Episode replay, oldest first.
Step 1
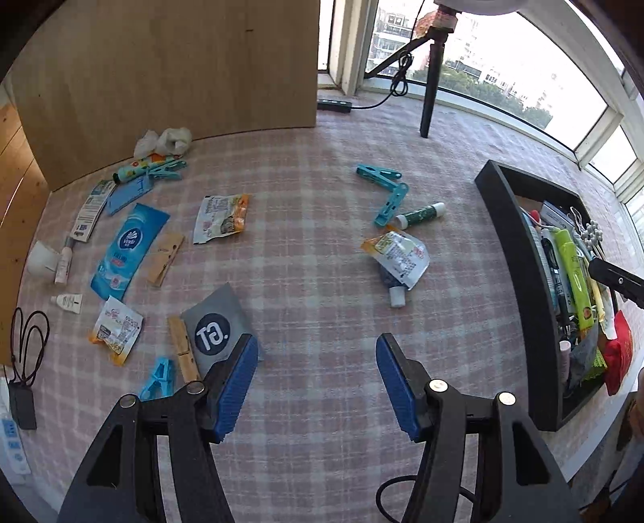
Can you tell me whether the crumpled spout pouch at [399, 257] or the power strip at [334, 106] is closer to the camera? The crumpled spout pouch
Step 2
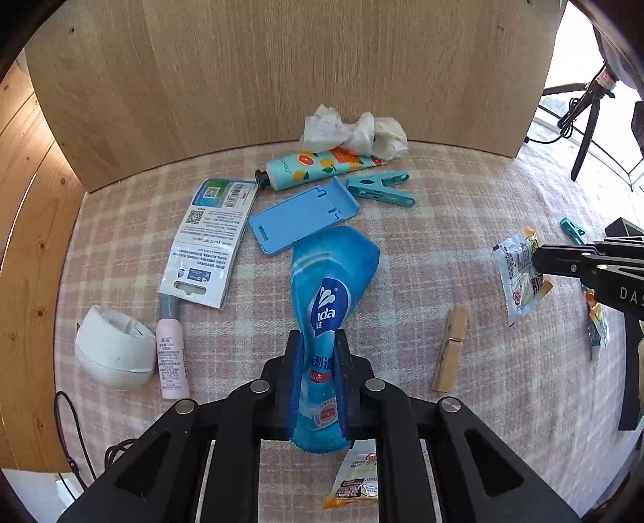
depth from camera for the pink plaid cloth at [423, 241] 0.181 metres
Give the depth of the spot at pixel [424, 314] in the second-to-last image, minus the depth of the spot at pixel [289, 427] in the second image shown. 0.142 metres
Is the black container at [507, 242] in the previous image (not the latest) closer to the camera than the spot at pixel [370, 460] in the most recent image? Nope
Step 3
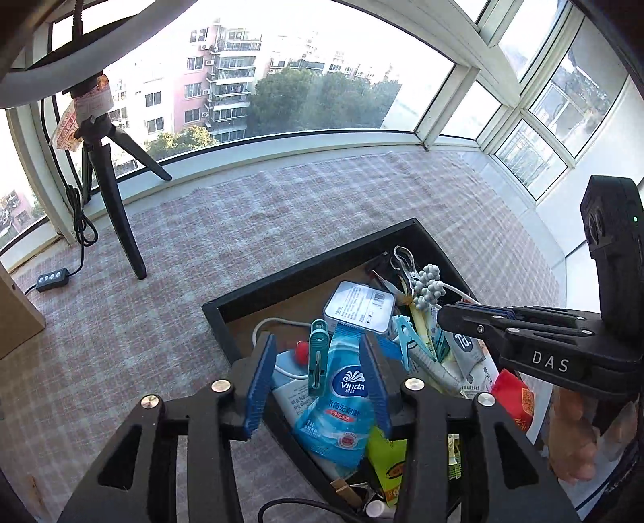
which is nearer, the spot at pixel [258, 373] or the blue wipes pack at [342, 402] The spot at pixel [258, 373]
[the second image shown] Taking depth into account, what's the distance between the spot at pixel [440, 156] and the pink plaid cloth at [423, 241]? 0.110 metres
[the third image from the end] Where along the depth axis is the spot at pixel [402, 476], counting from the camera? 0.147 metres
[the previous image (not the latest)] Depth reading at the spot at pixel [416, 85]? 0.174 metres
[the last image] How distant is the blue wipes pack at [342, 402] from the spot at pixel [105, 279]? 0.284 metres
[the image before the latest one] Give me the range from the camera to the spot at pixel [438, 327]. 0.160 metres
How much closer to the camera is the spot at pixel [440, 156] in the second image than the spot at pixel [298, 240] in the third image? 0.088 metres
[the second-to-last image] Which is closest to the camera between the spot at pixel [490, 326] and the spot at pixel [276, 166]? The spot at pixel [490, 326]
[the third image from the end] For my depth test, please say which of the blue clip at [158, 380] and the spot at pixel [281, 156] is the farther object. The spot at pixel [281, 156]
